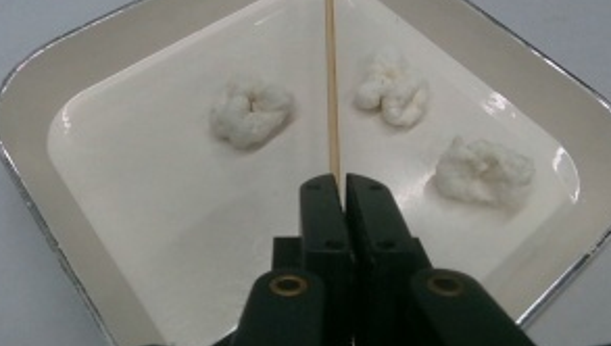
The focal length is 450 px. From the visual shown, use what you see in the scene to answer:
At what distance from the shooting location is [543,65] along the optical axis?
0.148 m

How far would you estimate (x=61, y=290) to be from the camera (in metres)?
0.122

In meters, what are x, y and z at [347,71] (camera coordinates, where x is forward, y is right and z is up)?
(0.163, 0.015, 0.036)

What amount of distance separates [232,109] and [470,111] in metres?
0.080

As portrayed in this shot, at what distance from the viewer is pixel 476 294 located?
0.223 ft

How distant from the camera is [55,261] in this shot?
12.6cm

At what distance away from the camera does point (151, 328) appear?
11.4 cm

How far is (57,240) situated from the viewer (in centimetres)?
10.9

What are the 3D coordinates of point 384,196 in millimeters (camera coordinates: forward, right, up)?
(94, 16, -5)

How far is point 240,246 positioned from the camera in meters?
0.128

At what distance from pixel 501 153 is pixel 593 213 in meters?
0.033

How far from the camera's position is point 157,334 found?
4.49 inches

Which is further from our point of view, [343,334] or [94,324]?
[94,324]

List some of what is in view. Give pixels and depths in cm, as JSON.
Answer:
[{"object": "shallow white square tray", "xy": [30, 146], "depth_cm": 13.4}]

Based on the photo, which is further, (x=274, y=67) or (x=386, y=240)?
(x=274, y=67)

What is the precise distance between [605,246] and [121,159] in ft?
0.492

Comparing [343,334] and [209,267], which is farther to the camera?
[209,267]
